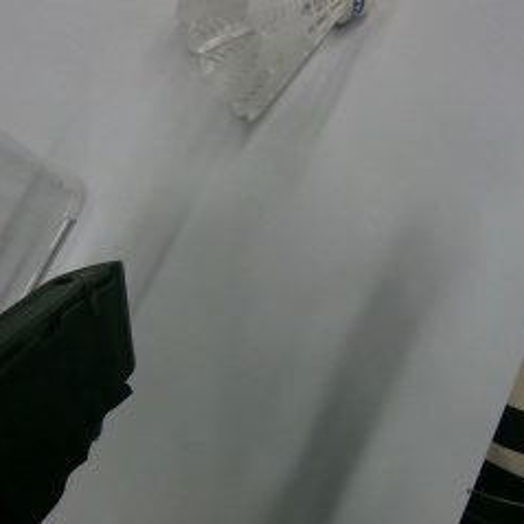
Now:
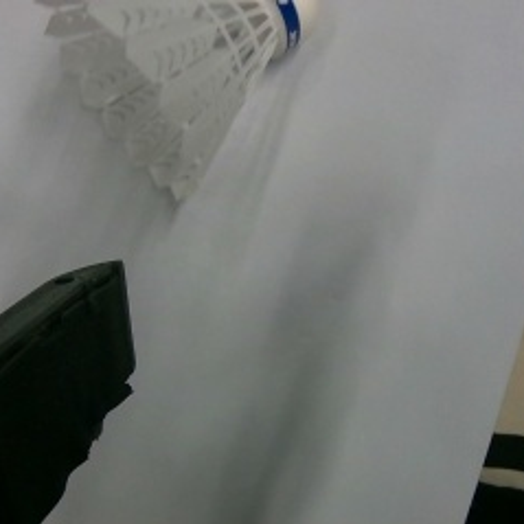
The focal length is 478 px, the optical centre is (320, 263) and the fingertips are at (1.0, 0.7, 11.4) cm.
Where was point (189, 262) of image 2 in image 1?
[254, 182]
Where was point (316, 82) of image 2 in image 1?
[376, 46]
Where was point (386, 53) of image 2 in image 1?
[439, 28]
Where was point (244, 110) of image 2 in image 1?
[313, 64]
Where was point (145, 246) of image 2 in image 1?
[219, 164]
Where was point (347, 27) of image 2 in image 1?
[407, 5]
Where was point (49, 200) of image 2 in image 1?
[150, 120]
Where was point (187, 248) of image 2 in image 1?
[253, 170]
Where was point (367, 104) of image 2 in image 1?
[418, 66]
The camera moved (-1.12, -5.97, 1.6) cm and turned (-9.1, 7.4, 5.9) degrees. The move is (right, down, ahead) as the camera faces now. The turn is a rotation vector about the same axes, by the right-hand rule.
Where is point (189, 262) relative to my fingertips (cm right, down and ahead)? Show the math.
Match in image 1: (254, 182)
Lens distortion: small
Without the rotation = (254, 182) rotated by (9.1, -7.4, -5.9) degrees = (173, 109)
Parallax in y = 109 - 262 = -153 px
Pixels from centre = 109 - 263 = -154 px
Depth = (focal length * move down - pixels from centre * move ahead) / parallax = (478 * (-5.97) - (-154) * 1.6) / (-153) = (-2853.66 - (-246.4)) / (-153) = -2607.26 / (-153) = 17.0 cm
Right of the camera = (x - centre x) * depth / focal length = (189 - 320) * 17.0 / 478 = -4.7 cm
Down from the camera = (y - centre y) * depth / focal length = (262 - 263) * 17.0 / 478 = 0.0 cm
From the fingertips = (right, down, depth) - fingertips = (-4.7, 0.0, 17.0) - (1.0, 0.7, 11.4) = (-5.7, -0.7, 5.6) cm
Between the fingers? no
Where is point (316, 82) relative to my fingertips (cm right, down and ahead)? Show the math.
Match in image 1: (376, 46)
Lens distortion: small
Without the rotation = (376, 46) rotated by (9.1, -7.4, -5.9) degrees = (288, -54)
Parallax in y = -54 - 82 = -136 px
Pixels from centre = -54 - 263 = -317 px
Depth = (focal length * move down - pixels from centre * move ahead) / parallax = (478 * (-5.97) - (-317) * 1.6) / (-136) = (-2853.66 - (-507.2)) / (-136) = -2346.46 / (-136) = 17.3 cm
Right of the camera = (x - centre x) * depth / focal length = (316 - 320) * 17.3 / 478 = -0.1 cm
Down from the camera = (y - centre y) * depth / focal length = (82 - 263) * 17.3 / 478 = -6.6 cm
From the fingertips = (right, down, depth) - fingertips = (-0.1, -6.6, 17.3) - (1.0, 0.7, 11.4) = (-1.1, -7.3, 5.9) cm
Between the fingers? no
